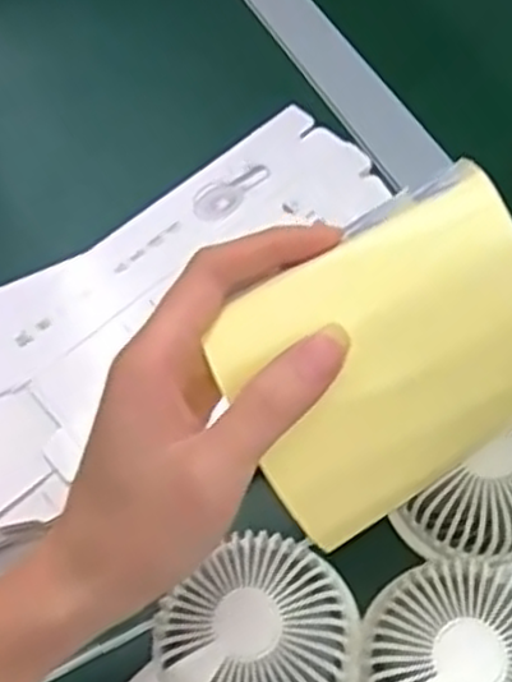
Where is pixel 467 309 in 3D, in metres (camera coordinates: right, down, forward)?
(0.070, -0.010, 0.292)

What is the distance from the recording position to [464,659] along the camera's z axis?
356 millimetres

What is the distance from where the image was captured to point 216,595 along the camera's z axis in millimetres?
378

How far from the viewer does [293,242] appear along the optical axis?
0.31m

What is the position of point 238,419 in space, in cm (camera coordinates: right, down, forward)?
(-0.6, 2.5, 29.0)

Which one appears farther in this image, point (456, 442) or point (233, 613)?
point (233, 613)

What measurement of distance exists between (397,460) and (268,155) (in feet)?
0.81

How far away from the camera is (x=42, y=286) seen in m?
0.48

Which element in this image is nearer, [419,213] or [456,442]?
[419,213]

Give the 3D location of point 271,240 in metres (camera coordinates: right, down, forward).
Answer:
(0.005, -0.035, 0.309)

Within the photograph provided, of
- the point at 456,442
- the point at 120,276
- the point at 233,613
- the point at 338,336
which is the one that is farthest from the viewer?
the point at 120,276

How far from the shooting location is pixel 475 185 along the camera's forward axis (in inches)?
11.56

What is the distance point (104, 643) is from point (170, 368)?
170 millimetres

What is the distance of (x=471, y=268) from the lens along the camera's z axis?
289 millimetres

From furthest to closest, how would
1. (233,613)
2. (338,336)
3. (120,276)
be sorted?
(120,276), (233,613), (338,336)

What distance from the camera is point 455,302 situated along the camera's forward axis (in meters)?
0.29

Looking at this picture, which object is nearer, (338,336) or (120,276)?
(338,336)

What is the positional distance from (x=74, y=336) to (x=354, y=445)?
0.21m

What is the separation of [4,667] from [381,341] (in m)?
0.17

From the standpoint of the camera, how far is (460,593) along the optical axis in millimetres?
399

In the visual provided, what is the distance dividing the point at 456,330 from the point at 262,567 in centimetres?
14.8

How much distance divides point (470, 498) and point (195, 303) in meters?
0.17

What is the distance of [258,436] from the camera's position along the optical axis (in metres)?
0.29
